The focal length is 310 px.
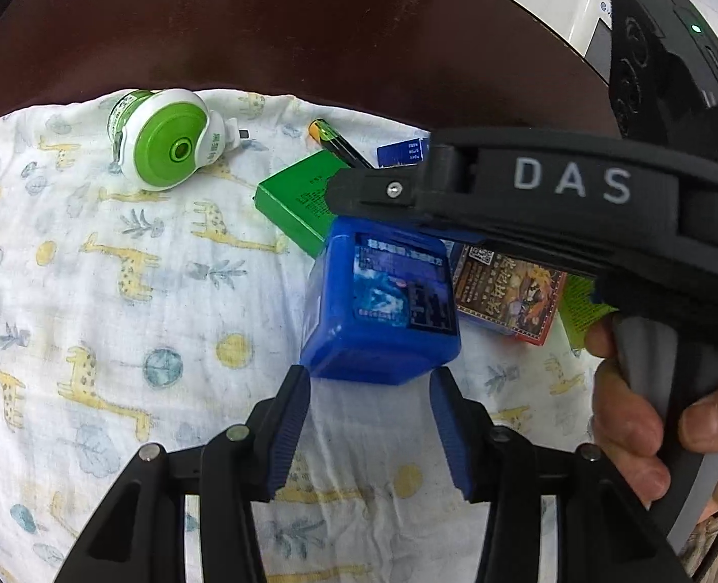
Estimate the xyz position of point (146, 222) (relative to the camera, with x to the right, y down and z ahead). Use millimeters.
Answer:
(-122, -39, 145)

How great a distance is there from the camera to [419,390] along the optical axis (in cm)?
15.3

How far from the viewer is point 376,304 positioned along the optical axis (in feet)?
0.342

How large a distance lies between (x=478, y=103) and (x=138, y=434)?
333 mm

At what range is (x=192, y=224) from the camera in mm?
155

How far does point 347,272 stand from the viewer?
4.18 inches

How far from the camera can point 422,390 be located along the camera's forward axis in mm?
154

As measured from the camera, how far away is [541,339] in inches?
7.17

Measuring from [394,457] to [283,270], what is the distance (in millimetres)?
109

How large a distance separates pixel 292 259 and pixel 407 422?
10.3 centimetres

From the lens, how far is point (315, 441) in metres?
0.123

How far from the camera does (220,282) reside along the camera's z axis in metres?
0.145

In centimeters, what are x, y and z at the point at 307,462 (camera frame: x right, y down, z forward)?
(-2.3, 7.3, 11.8)

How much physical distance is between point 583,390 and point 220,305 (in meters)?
0.266

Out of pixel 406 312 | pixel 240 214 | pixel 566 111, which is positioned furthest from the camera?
pixel 566 111

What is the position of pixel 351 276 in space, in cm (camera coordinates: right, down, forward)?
(-0.2, -0.5, 10.6)

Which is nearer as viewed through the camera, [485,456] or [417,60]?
[485,456]

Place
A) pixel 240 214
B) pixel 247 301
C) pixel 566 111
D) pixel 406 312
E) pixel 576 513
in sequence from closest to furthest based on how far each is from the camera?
pixel 576 513 → pixel 406 312 → pixel 247 301 → pixel 240 214 → pixel 566 111

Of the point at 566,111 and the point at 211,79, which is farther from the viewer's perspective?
the point at 566,111

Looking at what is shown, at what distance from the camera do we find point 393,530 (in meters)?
0.111

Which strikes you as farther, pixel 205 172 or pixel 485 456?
pixel 205 172

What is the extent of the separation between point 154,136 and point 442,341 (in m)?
0.165

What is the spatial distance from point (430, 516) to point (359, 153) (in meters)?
0.228
